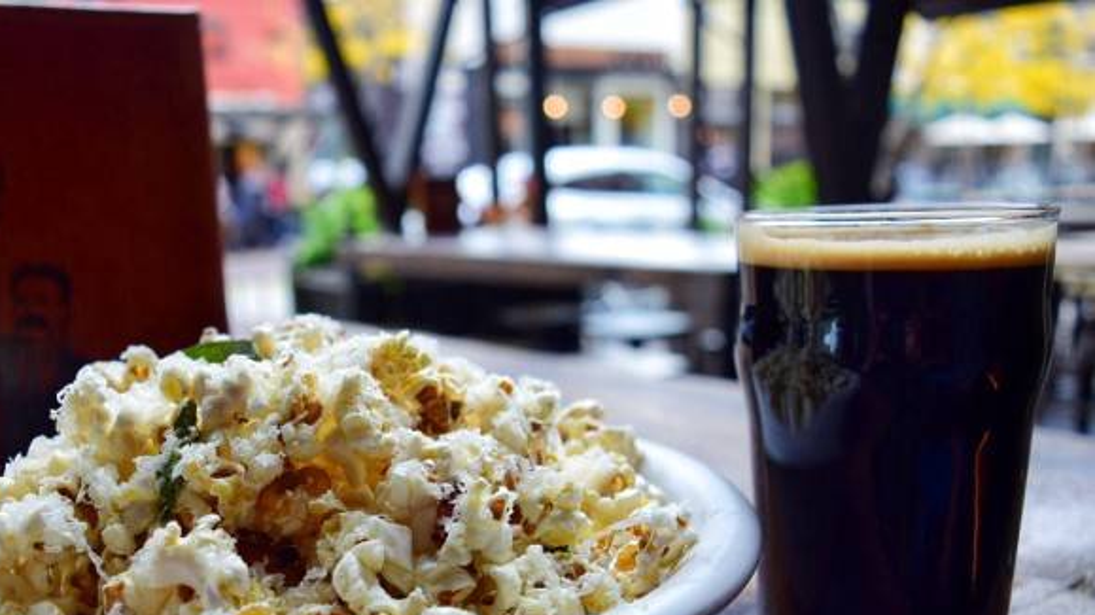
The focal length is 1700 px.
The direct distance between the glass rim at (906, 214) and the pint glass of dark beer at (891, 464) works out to 6.7 cm.
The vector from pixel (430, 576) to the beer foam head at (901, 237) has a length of 15.6 cm.
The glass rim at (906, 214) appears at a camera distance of 45.5 cm.
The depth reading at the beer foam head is 44.6 cm.
